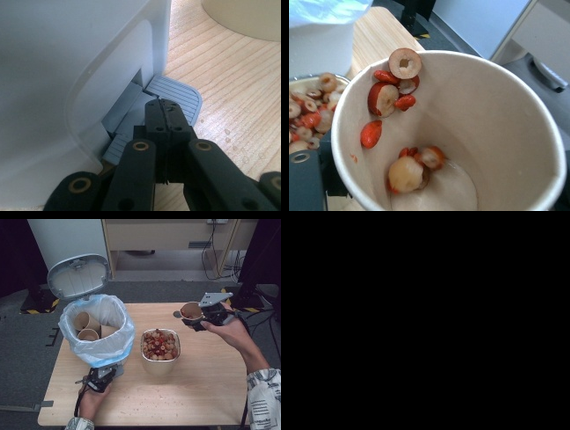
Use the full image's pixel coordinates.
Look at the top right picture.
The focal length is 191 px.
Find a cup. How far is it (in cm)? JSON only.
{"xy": [489, 109], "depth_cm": 10.0}
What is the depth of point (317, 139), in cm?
18.4
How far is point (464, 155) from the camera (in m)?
0.144
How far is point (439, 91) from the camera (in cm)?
12.2
